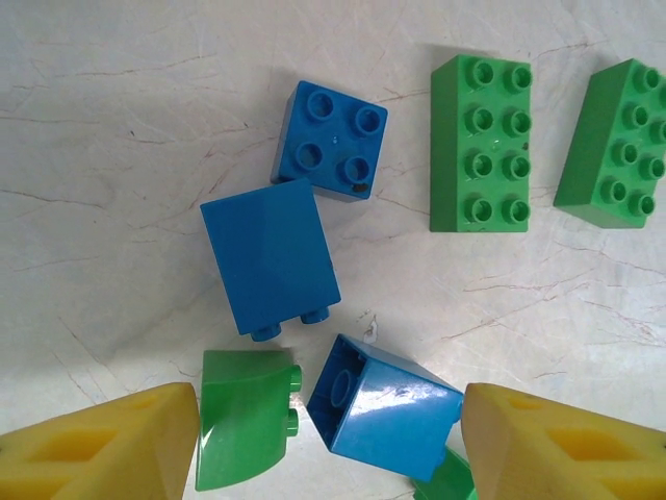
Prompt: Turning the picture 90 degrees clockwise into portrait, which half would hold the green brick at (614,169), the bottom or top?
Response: bottom

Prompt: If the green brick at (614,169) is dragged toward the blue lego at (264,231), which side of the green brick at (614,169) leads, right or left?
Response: left

